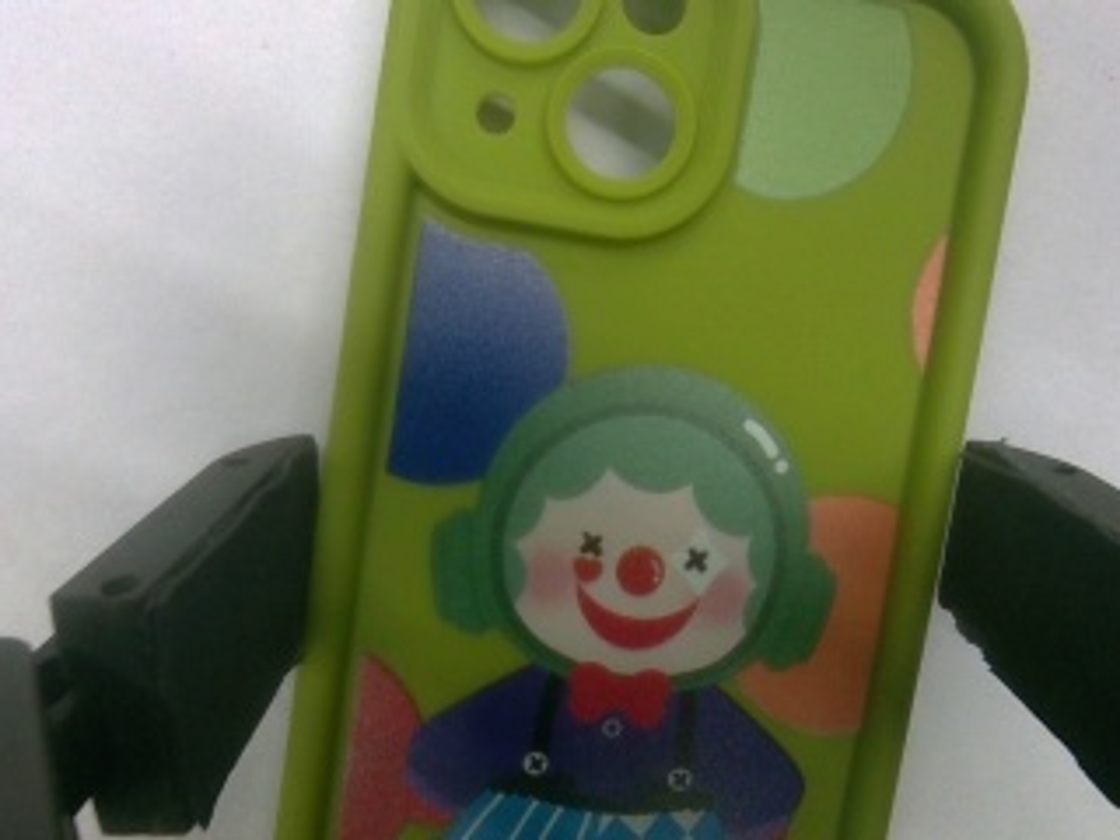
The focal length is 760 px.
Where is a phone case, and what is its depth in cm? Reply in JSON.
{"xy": [684, 201], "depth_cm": 8.8}
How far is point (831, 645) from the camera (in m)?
0.095
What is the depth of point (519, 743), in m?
0.093
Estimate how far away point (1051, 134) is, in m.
0.104
